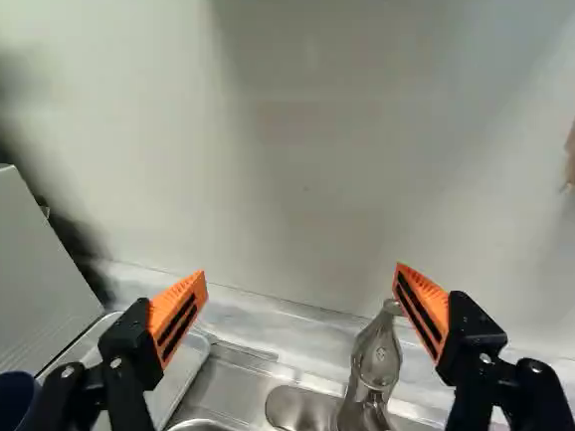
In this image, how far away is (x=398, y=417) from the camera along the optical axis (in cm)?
31.8

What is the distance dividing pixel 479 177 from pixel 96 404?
31.5 cm

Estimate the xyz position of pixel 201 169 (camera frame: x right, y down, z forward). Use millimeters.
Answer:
(-110, -59, 312)

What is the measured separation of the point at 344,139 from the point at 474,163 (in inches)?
4.79

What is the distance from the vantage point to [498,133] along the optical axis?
197 millimetres

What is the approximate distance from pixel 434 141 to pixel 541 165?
9.3 centimetres

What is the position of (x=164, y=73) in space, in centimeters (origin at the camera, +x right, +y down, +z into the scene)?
(-13.3, -15.4, 26.5)

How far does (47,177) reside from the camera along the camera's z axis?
421 mm

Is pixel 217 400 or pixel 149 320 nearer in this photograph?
pixel 149 320

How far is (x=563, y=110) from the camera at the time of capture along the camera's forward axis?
0.175 metres

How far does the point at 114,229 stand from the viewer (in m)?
0.434

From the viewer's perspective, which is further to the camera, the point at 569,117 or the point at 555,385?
the point at 569,117

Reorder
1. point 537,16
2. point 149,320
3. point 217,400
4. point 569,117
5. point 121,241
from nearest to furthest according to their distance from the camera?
point 149,320 < point 537,16 < point 569,117 < point 217,400 < point 121,241

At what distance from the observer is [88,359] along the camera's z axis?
0.417 m

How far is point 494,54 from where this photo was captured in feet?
0.571

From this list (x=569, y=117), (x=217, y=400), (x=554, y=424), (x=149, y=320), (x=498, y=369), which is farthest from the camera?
(x=217, y=400)

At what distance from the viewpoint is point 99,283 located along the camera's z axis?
0.493 meters

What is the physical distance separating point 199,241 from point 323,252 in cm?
19.8

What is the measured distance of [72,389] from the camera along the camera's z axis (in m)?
0.097

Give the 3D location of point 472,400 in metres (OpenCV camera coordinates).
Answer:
(0.069, 0.069, 0.083)

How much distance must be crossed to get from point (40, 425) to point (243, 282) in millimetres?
321

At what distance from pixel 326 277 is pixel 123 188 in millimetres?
334
